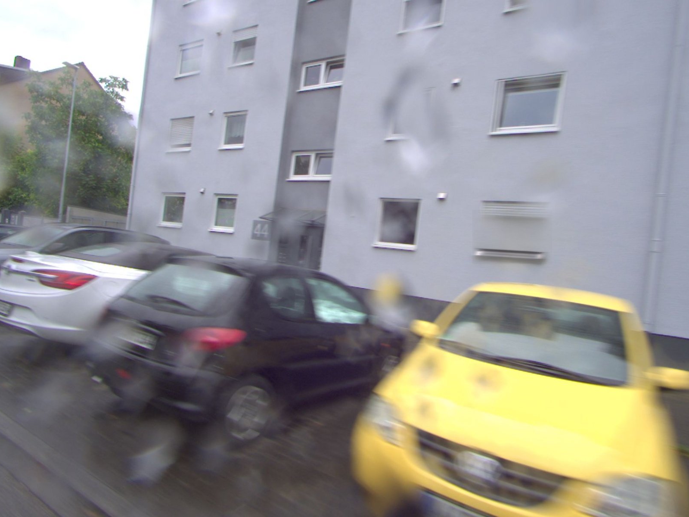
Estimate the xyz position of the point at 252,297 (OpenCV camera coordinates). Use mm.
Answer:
(-732, 299, 3407)

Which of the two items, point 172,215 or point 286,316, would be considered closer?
point 286,316

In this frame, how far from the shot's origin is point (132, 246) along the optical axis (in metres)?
5.36

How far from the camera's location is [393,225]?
14566 mm

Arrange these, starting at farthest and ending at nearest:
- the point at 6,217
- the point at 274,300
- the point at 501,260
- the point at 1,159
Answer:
1. the point at 1,159
2. the point at 6,217
3. the point at 501,260
4. the point at 274,300

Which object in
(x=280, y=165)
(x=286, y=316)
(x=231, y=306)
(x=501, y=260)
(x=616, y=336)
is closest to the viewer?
(x=231, y=306)

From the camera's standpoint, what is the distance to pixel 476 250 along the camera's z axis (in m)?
9.83

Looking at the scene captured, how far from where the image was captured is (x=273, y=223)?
44.2 ft

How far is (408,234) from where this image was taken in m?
14.2

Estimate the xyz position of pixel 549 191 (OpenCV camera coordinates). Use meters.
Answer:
(4.41, -1.37, 9.06)

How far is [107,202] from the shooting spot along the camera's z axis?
22017 mm

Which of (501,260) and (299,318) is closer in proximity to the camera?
(299,318)

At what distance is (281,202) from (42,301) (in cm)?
939

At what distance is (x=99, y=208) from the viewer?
21684mm

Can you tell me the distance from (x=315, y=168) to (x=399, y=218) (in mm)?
3336

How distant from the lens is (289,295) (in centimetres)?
421

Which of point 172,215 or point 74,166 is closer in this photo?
point 172,215

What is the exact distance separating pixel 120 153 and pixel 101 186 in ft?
6.34

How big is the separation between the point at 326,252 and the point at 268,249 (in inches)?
89.4

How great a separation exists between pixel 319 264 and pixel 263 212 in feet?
8.44

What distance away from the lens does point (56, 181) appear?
832 inches

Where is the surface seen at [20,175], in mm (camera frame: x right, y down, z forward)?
(-15614, -3851, 21004)

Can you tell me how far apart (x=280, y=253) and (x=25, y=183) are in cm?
2102
